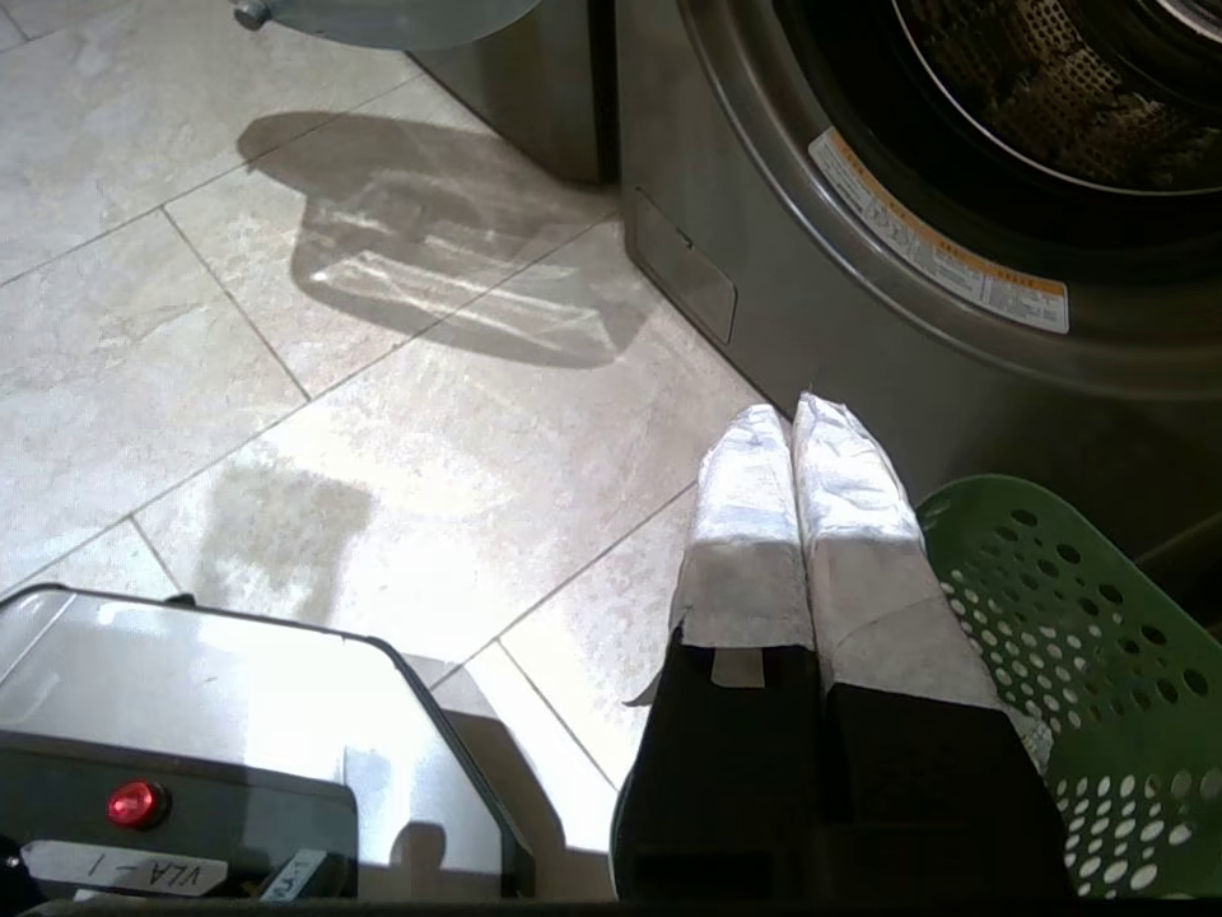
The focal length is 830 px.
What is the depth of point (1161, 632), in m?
0.570
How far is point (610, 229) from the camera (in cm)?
103.0
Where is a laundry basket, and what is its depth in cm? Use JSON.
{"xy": [1109, 666], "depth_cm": 63.2}
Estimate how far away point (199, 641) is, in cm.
54.3
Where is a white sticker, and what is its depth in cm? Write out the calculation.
Location: (1025, 297)
Opposite edges: (810, 154), (1067, 329)
Size in pixels = √((1067 − 810)² + (329 − 154)²) = 311 px
True size ≈ 24.2 cm
Depth = focal length × true size / size in pixels = 830 × 24.2 / 311 = 64.6 cm
